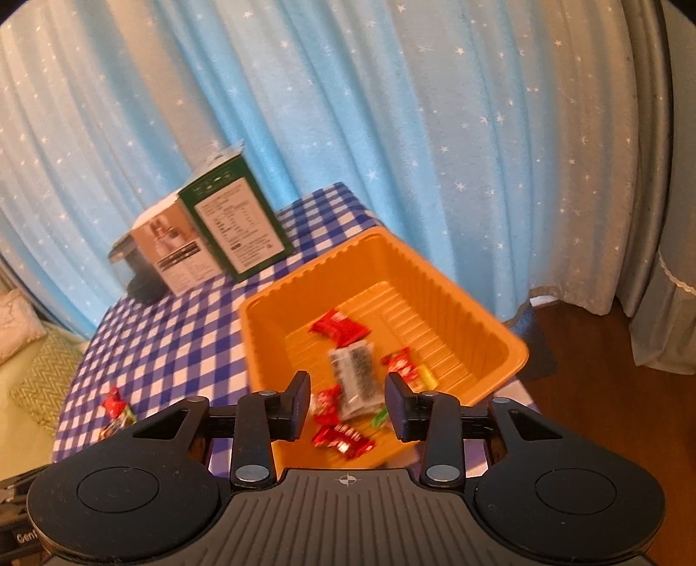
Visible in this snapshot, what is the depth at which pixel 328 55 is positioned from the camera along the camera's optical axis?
0.62m

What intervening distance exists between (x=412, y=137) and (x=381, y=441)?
2.298 ft

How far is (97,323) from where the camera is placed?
1.20m

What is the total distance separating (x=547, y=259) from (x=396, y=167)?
2.174 ft

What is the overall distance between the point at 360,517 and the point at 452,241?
950 millimetres

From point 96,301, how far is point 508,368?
1.53 m

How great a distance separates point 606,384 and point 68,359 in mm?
2129

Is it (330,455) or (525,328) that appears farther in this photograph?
(525,328)

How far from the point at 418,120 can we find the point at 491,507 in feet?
2.67

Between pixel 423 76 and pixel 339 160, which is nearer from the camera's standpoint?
pixel 423 76

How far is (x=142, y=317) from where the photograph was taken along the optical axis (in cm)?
65.6

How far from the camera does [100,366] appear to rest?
1.862 feet

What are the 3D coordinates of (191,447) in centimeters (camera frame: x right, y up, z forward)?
(-3.6, -3.4, 6.4)

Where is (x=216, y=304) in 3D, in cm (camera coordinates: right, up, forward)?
(-23.1, -0.6, 55.0)

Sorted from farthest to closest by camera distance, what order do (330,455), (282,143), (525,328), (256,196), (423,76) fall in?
(525,328), (282,143), (423,76), (256,196), (330,455)

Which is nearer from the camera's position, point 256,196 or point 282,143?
point 256,196

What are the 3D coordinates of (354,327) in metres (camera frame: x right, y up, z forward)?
(0.009, -0.030, 0.374)

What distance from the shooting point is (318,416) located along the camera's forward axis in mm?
302

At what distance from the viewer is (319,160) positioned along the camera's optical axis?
743 millimetres

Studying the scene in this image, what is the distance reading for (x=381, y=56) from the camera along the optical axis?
576mm

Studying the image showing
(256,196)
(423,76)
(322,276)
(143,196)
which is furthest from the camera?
(143,196)

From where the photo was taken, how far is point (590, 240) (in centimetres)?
86.8

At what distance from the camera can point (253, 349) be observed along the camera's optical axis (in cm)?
33.6
